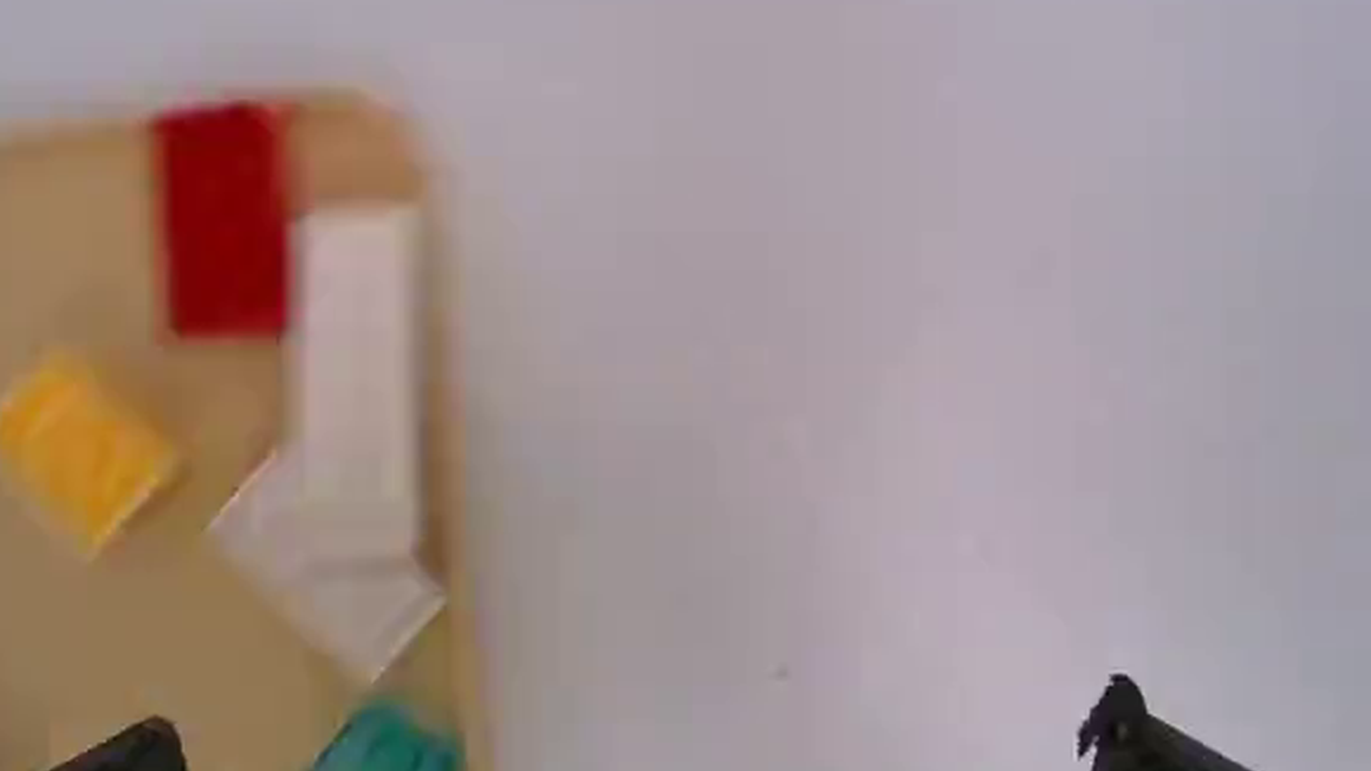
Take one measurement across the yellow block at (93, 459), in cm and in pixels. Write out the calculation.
Real size ≈ 4.9 cm
Edges: (18, 381), (141, 509)
Size in pixels = sqrt((141 - 18)^2 + (509 - 381)^2) = 178 px
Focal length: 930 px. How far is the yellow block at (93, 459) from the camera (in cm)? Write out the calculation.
Distance = focal length * real size / size in pixels = 930 * 4.9 / 178 = 25.6 cm
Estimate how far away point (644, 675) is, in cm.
26.7
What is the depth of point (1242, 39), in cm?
26.7
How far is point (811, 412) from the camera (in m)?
0.27
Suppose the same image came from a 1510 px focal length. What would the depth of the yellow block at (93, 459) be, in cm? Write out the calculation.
Distance = focal length * real size / size in pixels = 1510 * 4.9 / 178 = 41.6 cm
